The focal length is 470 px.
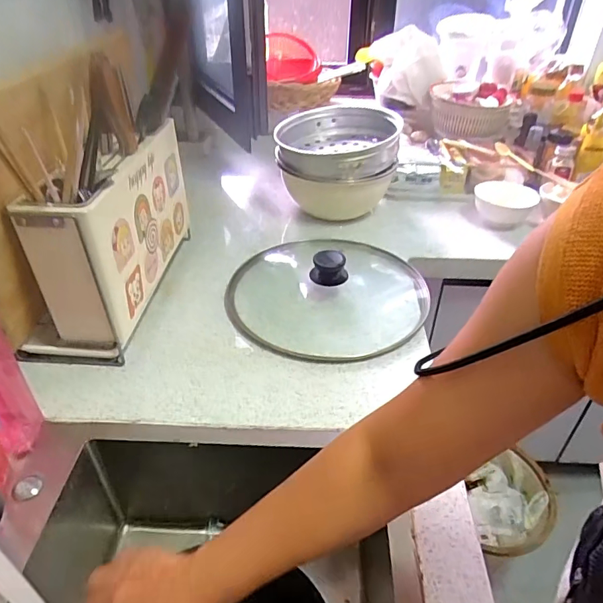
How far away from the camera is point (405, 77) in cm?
124.0

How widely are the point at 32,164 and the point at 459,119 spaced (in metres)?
0.998

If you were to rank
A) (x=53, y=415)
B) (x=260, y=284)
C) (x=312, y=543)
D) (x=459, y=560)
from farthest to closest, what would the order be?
(x=260, y=284) → (x=53, y=415) → (x=459, y=560) → (x=312, y=543)

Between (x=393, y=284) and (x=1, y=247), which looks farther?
(x=393, y=284)

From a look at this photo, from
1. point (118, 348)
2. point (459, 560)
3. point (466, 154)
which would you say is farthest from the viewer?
point (466, 154)

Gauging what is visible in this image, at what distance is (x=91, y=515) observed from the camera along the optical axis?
0.669 metres

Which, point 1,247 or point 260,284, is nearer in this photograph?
point 1,247

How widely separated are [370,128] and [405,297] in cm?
39.4

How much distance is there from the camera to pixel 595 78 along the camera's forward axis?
1.211 metres

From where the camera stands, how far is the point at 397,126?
0.965 m

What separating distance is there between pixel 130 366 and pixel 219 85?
80.0 centimetres

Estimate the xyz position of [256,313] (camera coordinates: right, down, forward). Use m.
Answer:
(-0.073, 0.019, 0.758)

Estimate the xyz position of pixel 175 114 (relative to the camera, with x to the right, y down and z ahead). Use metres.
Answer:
(-0.344, -0.512, 1.292)

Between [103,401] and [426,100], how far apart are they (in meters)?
1.118

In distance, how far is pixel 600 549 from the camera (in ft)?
1.322

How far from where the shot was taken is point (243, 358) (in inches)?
26.80

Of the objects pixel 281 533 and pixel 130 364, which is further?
pixel 130 364

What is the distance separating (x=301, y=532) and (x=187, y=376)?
32.2 centimetres

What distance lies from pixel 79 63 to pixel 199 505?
22.82 inches

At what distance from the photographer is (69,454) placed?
610mm

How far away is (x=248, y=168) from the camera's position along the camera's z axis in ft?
4.336

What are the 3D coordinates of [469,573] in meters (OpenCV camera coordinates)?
(0.159, 0.257, 0.447)

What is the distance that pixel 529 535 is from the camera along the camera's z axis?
985 mm
